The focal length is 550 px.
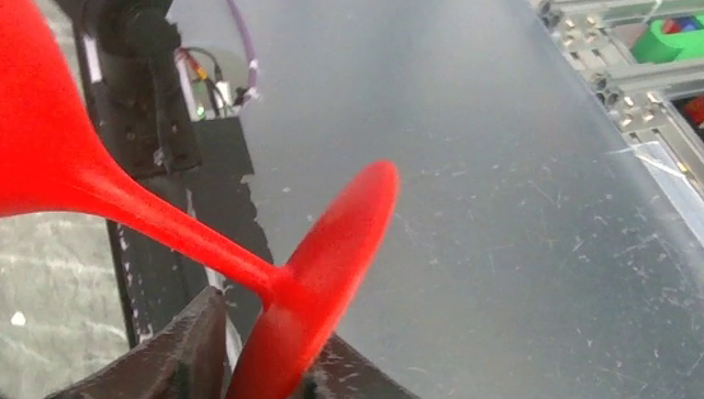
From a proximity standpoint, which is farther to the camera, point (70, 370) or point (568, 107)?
point (568, 107)

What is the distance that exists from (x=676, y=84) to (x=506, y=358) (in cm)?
40.1

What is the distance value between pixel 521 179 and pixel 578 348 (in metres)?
0.161

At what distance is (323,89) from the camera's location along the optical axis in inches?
21.32

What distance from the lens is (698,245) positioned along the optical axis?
21.20 inches

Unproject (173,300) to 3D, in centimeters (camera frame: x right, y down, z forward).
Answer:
(-13.3, 7.5, 39.4)

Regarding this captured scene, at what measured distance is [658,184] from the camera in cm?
57.2

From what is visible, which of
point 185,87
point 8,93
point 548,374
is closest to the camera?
point 8,93

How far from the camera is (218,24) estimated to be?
1.840ft

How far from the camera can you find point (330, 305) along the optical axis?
0.296 feet

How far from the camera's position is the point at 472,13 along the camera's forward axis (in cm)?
65.6

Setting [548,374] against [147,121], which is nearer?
[548,374]

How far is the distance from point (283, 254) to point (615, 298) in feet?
0.922

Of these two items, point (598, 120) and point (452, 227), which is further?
point (598, 120)

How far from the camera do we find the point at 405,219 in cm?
47.8

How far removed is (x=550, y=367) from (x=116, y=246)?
0.349 meters

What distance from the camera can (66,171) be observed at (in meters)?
0.105

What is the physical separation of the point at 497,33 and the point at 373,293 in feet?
1.185

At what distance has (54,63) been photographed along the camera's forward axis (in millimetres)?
105

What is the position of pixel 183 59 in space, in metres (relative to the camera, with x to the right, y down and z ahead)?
(-0.163, -0.135, 0.523)

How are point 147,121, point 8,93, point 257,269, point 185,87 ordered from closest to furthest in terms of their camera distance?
point 8,93
point 257,269
point 147,121
point 185,87

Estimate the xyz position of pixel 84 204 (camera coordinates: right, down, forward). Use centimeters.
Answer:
(-5.7, 0.1, 11.1)

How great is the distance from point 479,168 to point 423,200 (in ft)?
0.232
